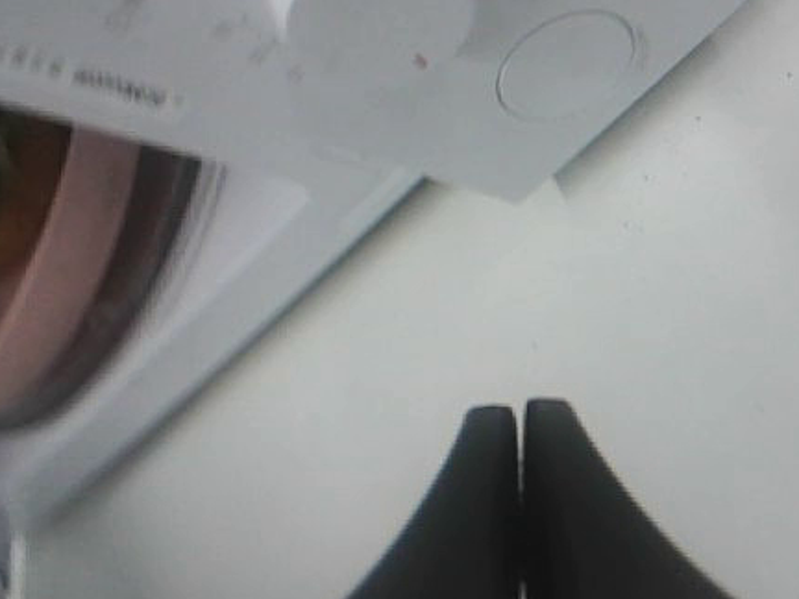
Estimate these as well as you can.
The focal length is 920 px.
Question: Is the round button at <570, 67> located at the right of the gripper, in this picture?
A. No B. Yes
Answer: B

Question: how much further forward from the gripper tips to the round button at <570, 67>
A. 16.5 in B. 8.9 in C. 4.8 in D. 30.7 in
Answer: C

